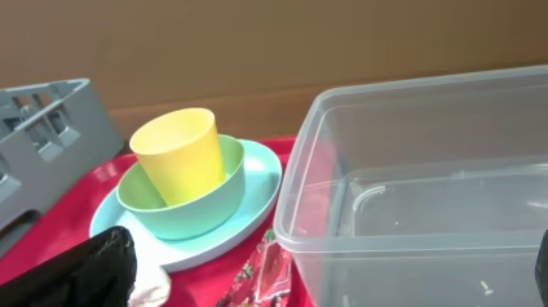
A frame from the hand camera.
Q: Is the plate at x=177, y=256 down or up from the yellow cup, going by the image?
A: down
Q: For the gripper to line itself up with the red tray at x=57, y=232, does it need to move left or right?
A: left
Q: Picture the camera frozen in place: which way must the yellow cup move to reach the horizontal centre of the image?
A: right
